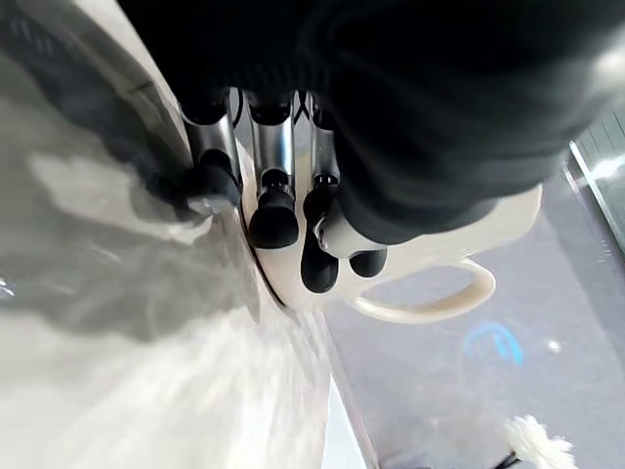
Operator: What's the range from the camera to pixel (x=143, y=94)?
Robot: Roughly 10.6 centimetres
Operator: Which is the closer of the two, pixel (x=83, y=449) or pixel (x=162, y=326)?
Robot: Pixel (x=83, y=449)
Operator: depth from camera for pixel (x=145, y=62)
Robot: Roughly 11.7 centimetres
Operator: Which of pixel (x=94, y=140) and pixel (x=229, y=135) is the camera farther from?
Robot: Pixel (x=229, y=135)
